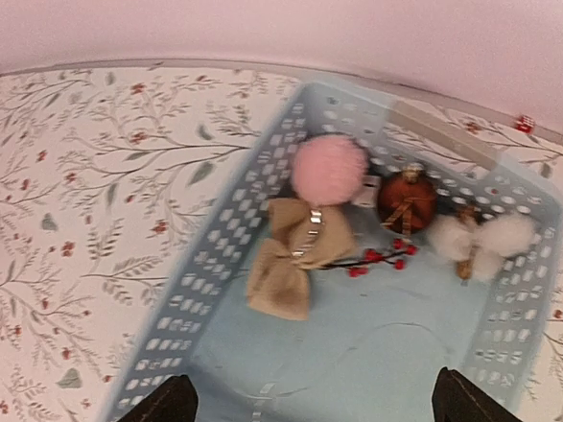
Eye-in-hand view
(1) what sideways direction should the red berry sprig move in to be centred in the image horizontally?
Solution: left
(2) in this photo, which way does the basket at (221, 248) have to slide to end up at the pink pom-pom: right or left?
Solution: right
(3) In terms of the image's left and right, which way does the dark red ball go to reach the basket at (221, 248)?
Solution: left
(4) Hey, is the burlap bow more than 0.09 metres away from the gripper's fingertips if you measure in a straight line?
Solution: yes
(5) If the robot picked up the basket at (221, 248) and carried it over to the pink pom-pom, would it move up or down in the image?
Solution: up
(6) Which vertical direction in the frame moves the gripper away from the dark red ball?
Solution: down
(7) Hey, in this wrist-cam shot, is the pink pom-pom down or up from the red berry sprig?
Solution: up
